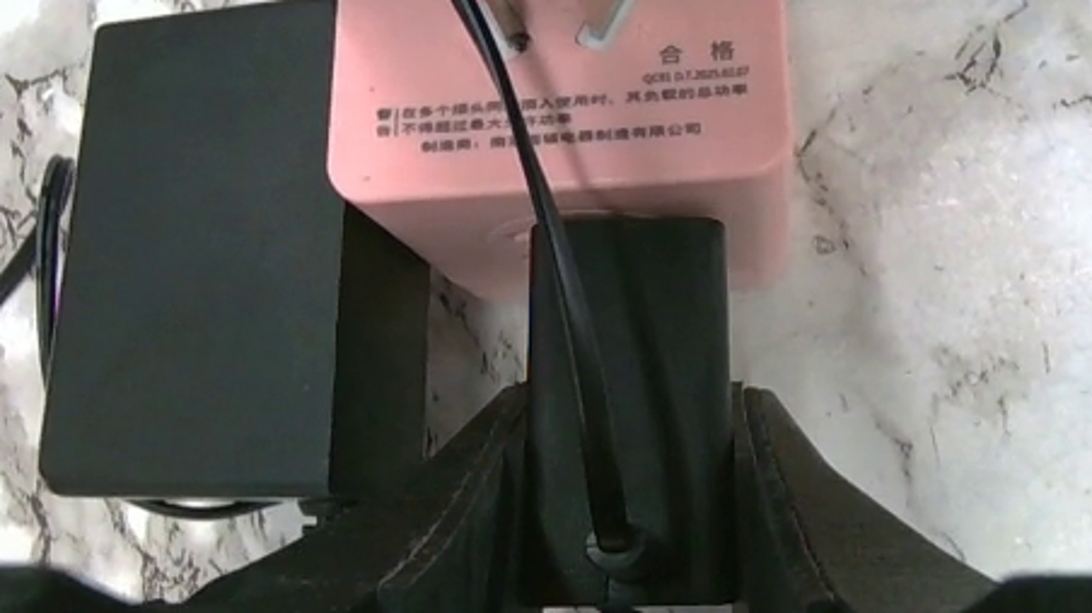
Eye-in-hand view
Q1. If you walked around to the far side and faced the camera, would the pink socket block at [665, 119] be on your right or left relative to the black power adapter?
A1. left

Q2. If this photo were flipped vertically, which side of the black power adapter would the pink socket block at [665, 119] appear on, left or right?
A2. right

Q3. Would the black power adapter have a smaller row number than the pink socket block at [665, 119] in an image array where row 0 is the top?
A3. no

